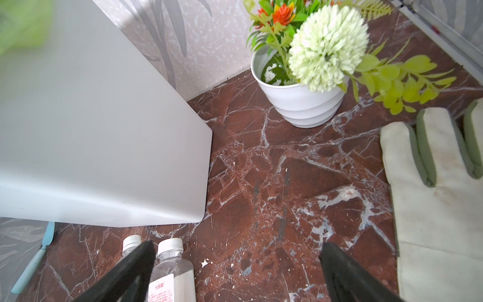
With 12 o'clock as straight ahead, which is closer to the direction of the white glove for a viewer at the camera looking where it looks: 3 o'clock or 9 o'clock? -> 3 o'clock
Which side of the white cap at (131, 241) needs a block so the white glove can't slide sideways into it, right or left, from the camera's view? -> Right
Suppose a radar at the camera lens pinged once. Would the echo off the white glove arrive before the echo off the white cap at (131, 241)? -> Yes
If every pixel's x were replaced by width minus x, which side would the white cap at (131, 241) land on, right or left? -> Right
